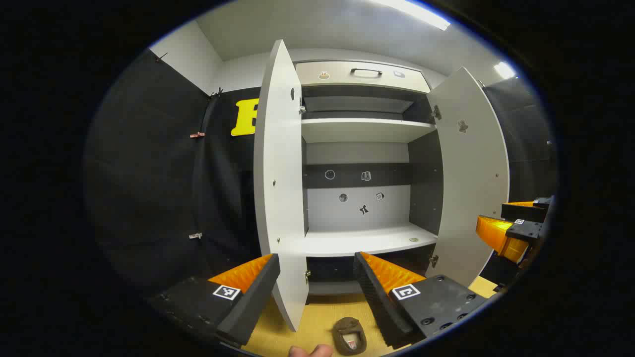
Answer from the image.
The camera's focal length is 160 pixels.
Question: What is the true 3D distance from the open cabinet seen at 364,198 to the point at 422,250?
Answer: ~380 millimetres

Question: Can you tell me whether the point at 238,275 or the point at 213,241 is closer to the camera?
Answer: the point at 238,275

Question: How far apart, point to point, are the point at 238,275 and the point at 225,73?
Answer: ~1811 millimetres

